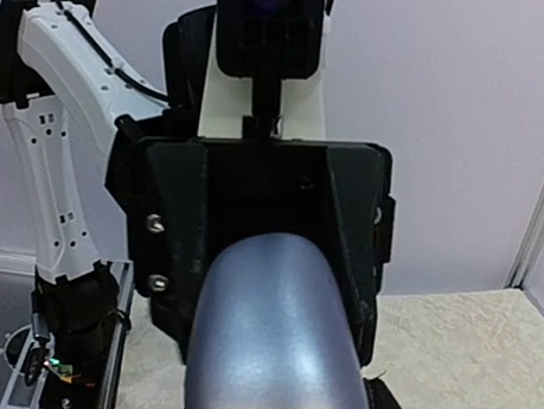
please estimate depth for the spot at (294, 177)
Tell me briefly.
Roughly 0.165 metres.
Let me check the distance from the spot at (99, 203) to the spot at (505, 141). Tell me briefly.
Somewhere around 0.679 metres.
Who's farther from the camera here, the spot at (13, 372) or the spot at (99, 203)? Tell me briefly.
The spot at (99, 203) sits farther back.
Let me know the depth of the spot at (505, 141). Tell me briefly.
Roughly 0.739 metres.
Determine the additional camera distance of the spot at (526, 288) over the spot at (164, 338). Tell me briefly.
Estimated 0.225 metres.
